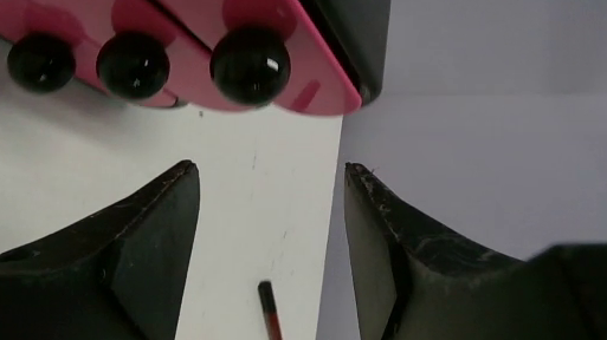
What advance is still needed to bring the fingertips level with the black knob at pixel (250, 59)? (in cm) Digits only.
4.1
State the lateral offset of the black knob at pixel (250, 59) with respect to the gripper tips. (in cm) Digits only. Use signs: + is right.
-0.8
